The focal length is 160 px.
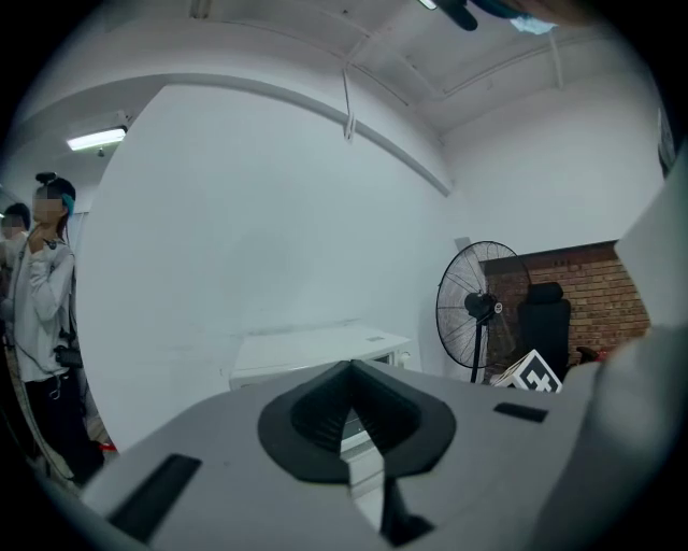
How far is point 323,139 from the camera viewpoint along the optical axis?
66.7cm

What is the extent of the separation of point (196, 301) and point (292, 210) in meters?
0.44

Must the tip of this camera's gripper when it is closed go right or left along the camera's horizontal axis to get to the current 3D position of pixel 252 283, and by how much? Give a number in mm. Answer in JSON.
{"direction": "left", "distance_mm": 302}

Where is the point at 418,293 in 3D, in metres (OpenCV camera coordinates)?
(0.447, 0.103, 0.940)

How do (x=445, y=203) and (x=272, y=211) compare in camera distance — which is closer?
(x=272, y=211)

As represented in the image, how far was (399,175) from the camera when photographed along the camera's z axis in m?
0.98

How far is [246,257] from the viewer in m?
0.47

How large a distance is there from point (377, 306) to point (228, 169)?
2.702 feet

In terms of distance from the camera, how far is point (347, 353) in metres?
0.34

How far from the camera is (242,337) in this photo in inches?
17.09

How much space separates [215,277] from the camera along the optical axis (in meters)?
0.41

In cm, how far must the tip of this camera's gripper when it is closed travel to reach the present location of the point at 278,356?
28.6

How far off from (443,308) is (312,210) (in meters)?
0.82

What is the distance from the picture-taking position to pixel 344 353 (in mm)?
342

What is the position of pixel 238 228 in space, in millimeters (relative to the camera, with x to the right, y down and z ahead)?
(-345, -154, 456)

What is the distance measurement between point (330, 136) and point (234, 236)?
0.71 meters

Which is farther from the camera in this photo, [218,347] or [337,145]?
[337,145]

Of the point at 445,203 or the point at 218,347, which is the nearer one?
the point at 218,347

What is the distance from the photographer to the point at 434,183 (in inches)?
50.31

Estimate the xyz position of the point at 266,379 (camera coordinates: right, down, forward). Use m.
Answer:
(-0.136, 0.176, 0.235)

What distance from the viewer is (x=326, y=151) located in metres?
0.67

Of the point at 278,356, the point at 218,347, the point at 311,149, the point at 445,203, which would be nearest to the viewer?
the point at 278,356

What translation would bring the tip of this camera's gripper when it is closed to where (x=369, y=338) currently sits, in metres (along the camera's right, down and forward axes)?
(0.060, 0.126, 0.338)

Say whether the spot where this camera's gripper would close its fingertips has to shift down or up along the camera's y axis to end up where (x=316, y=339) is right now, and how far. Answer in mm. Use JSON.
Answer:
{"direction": "down", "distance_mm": 132}

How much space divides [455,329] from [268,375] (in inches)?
39.21

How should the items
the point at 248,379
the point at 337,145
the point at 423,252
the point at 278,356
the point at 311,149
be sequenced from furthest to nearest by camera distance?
the point at 423,252
the point at 337,145
the point at 311,149
the point at 278,356
the point at 248,379

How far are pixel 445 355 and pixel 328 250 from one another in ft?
4.07
